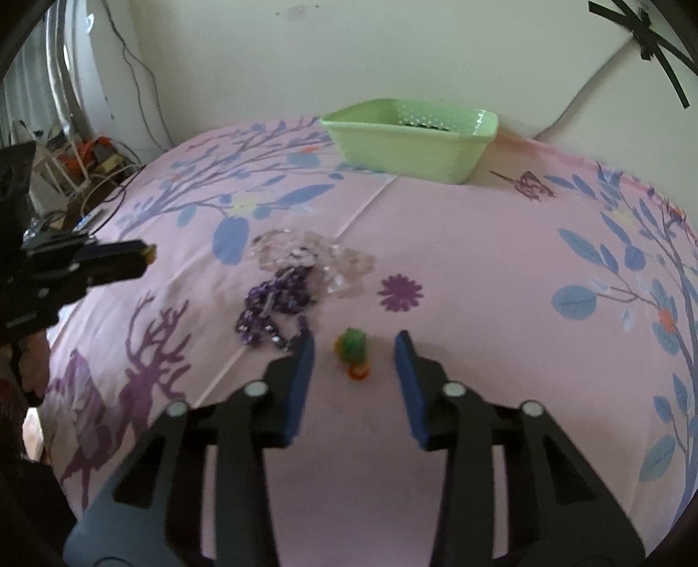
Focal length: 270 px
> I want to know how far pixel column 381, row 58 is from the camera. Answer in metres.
Around 0.288 metres.
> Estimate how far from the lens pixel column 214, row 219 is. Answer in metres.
Around 0.232 metres.
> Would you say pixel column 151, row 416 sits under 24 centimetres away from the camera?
Yes.
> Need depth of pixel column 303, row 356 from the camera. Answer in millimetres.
Around 98 millimetres.
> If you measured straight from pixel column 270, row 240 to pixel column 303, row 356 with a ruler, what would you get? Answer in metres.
Around 0.122 metres.
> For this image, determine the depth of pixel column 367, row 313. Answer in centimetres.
Around 14.3 centimetres.
